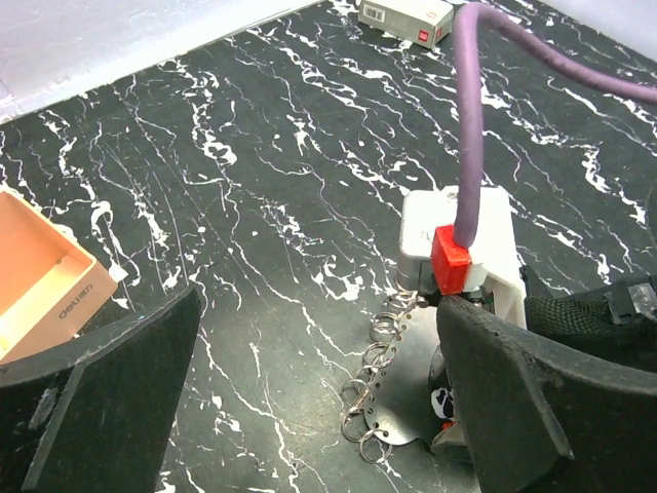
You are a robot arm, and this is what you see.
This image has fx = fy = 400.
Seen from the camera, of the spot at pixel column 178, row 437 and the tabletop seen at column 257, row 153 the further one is the tabletop seen at column 257, row 153.
